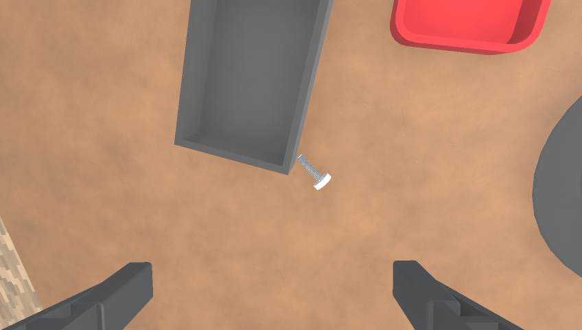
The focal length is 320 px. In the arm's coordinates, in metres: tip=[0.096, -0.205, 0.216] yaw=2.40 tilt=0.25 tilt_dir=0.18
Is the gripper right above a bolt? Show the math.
Bolt: at (314, 172)
Where the gripper would land: (315, 159)
Gap right in the picture ≈ 0.000 m
Gap up in the picture ≈ -0.011 m
Picture right, in the arm's axes = (cos(yaw), sin(yaw)) = (cos(2.40), sin(2.40)) = (-0.737, 0.675)
Picture up, in the arm's axes = (-sin(yaw), cos(yaw)) = (-0.675, -0.737)
Move = gap right × picture right + gap up × picture up = 0.000 × (-0.737, 0.675) + (-0.011) × (-0.675, -0.737) = (0.007, 0.008) m
Goal = tip + move = (0.096, -0.205) + (0.007, 0.008) = (0.103, -0.197) m
Distance to move = √(0.007² + 0.008²) = 0.011 m
Lined up (within 0.02 m)? 0.011 < 0.02, so yes
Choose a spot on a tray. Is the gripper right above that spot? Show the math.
Tray: at (250, 78)
Where the gripper would land: (315, 159)
Gap right in the picture ≈ -0.064 m
Gap up in the picture ≈ 0.079 m
Picture right, in the arm's axes = (cos(yaw), sin(yaw)) = (cos(2.40), sin(2.40)) = (-0.737, 0.675)
Picture up, in the arm's axes = (-sin(yaw), cos(yaw)) = (-0.675, -0.737)
Move = gap right × picture right + gap up × picture up = -0.064 × (-0.737, 0.675) + 0.079 × (-0.675, -0.737) = (-0.006, -0.101) m
Goal = tip + move = (0.096, -0.205) + (-0.006, -0.101) = (0.090, -0.306) m
Distance to move = √((-0.006)² + (-0.101)²) = 0.101 m
Lined up (within 0.02 m)? 0.101 ≥ 0.02, so no
